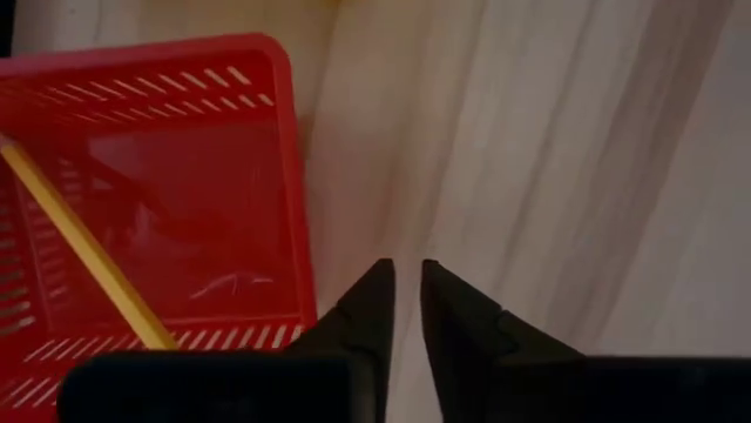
- Work out where to send the fingers, relative to themselves, to reach the yellow pencil at [81, 240]. Measure in mm. No need to be exact.
- 105 mm left, 7 mm up, 13 mm forward
- Before approaching the red bin at [154, 176], how far must I move horizontally and vertically to be lined up, in mm? No need to be exact.
- 103 mm left, 17 mm up
- What's the approach distance from the fingertips to the red bin at [154, 176], in mm? No need to be exact.
- 56 mm
